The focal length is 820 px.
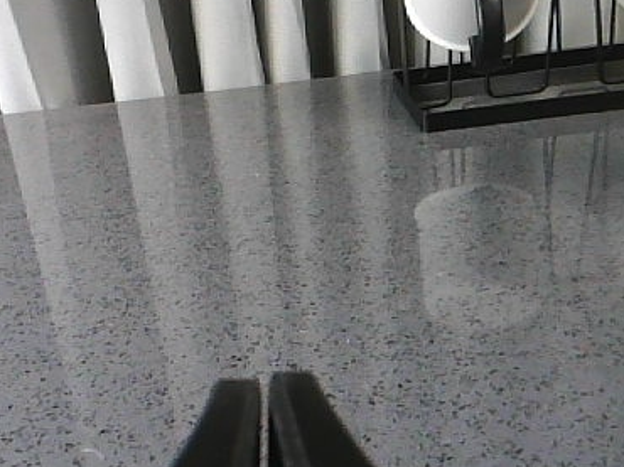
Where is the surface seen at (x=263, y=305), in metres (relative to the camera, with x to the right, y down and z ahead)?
(-0.022, 0.034, 0.384)

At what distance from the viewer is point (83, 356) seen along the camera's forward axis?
359mm

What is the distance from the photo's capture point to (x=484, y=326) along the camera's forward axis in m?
0.35

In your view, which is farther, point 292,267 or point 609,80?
point 609,80

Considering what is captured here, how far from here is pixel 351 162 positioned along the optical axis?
552 mm

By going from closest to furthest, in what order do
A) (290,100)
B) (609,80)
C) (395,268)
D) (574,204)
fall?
(395,268)
(574,204)
(609,80)
(290,100)

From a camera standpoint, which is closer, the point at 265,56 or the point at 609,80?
the point at 609,80

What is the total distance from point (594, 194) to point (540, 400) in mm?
197

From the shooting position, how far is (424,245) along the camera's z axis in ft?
1.40

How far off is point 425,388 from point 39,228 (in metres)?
0.29

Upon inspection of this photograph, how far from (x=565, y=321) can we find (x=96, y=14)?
57.4 centimetres

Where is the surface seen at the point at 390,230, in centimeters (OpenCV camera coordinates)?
(4.2, -0.2, 44.9)

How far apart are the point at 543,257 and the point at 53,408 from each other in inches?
9.25

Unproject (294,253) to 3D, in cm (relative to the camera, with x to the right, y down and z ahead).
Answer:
(-0.9, 1.1, 43.1)

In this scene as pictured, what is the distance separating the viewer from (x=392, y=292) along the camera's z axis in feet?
1.26

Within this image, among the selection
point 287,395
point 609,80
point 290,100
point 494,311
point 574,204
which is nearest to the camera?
point 287,395

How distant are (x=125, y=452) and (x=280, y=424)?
0.22 meters

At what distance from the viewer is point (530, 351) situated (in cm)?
33.0

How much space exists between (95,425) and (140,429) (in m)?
0.02

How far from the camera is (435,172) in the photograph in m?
0.52

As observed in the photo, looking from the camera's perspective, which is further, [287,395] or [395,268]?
[395,268]

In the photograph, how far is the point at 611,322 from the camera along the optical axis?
1.128 ft

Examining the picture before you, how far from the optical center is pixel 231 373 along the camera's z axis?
1.102ft
